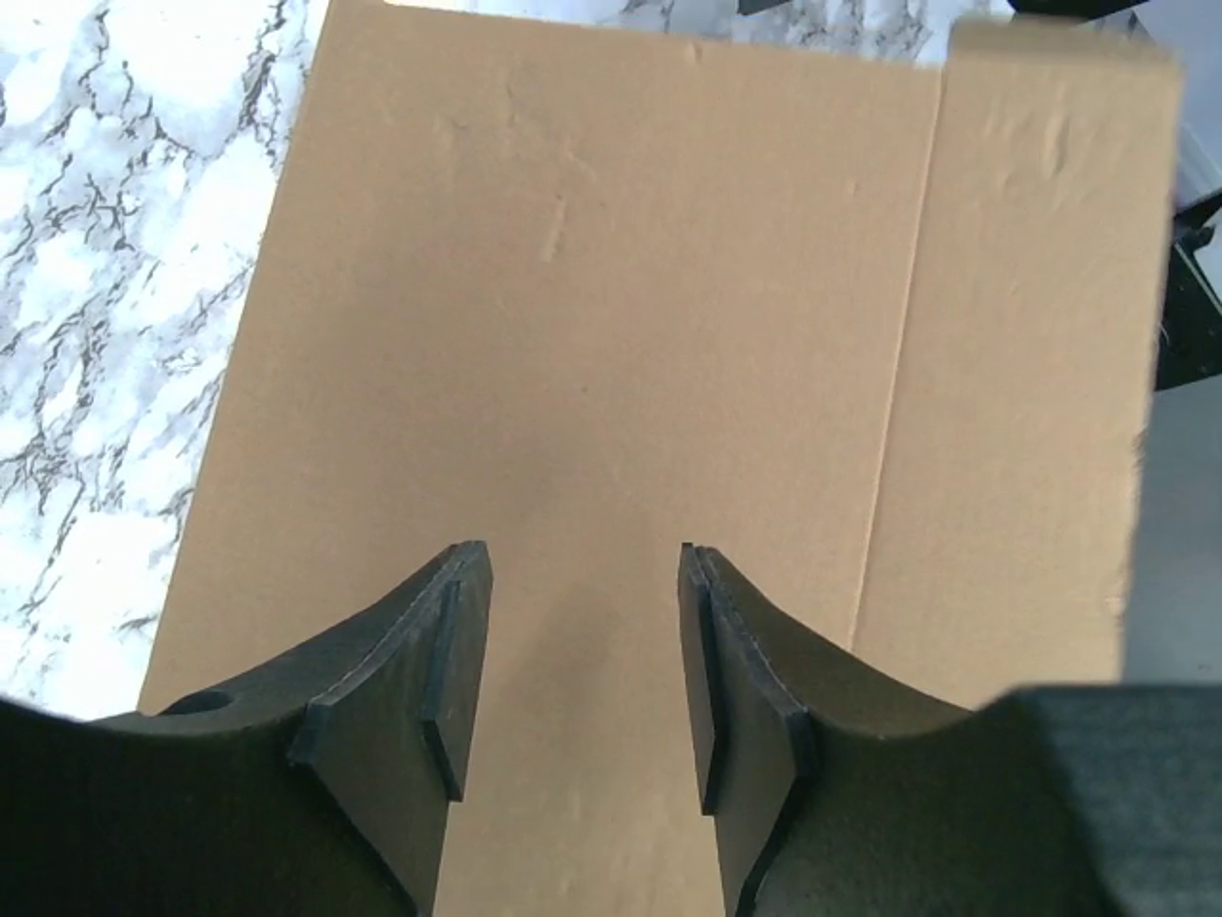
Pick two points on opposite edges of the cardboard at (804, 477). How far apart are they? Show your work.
Real span ≈ 24.8 cm
Endpoints: (219, 410), (1133, 515)
Span in pixels = √((1133 - 219)² + (515 - 410)²) = 920 px
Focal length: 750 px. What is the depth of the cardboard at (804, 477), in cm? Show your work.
Distance = focal length × real span / span in pixels = 750 × 24.8 / 920 = 20.2 cm
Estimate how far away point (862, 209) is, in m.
0.205
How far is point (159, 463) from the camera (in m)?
0.257
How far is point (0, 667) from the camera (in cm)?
23.6
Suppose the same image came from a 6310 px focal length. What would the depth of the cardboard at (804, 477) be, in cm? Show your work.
Distance = focal length × real span / span in pixels = 6310 × 24.8 / 920 = 170.1 cm
